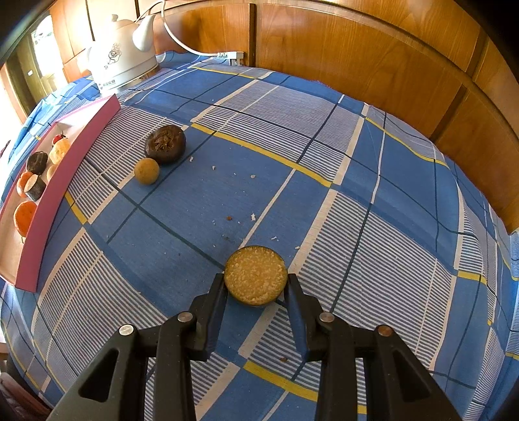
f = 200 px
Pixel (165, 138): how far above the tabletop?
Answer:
Its height is 0.020 m.
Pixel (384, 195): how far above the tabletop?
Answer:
It's 0.000 m up.
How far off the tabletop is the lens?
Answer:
The camera is at 0.130 m.
